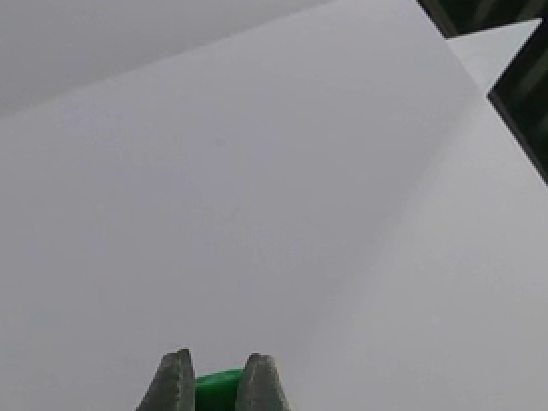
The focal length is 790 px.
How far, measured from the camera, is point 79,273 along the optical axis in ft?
2.610

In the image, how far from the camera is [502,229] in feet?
2.764

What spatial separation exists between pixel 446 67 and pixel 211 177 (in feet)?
0.995

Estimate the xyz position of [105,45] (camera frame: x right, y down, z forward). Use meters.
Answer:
(-0.175, -0.165, 0.826)

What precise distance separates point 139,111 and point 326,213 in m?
0.235

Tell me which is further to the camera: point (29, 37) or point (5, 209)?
point (5, 209)

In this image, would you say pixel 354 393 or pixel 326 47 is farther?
pixel 326 47

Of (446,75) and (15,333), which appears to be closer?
(15,333)

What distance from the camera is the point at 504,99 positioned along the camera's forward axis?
101.35 inches

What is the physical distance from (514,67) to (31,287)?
2.042 metres

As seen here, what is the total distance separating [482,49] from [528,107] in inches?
56.17

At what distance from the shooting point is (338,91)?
899 mm

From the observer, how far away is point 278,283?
80.3 centimetres

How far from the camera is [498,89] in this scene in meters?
2.580

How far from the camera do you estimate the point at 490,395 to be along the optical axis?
0.768 meters

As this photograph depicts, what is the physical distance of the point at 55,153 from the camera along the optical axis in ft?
2.782

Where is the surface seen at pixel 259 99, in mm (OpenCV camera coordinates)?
(-16, -117, 889)

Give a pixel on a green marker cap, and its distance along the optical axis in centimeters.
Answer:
[211, 409], 12.5 centimeters
